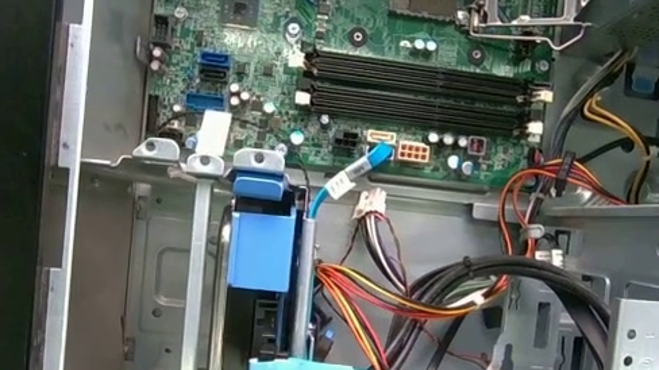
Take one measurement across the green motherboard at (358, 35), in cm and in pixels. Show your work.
Physical size ≈ 24.0 cm
Opposite edges: (155, 14), (550, 55)
Size in the image = √((550 - 155)² + (55 - 14)²) = 397 px
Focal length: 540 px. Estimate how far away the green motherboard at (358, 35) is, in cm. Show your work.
Distance = focal length × physical size / size in the image = 540 × 24.0 / 397 = 32.6 cm
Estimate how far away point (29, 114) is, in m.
0.158
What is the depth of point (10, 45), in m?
0.157
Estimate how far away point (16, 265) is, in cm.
16.0
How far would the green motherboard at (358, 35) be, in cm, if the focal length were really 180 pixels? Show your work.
Distance = focal length × physical size / size in the image = 180 × 24.0 / 397 = 10.9 cm
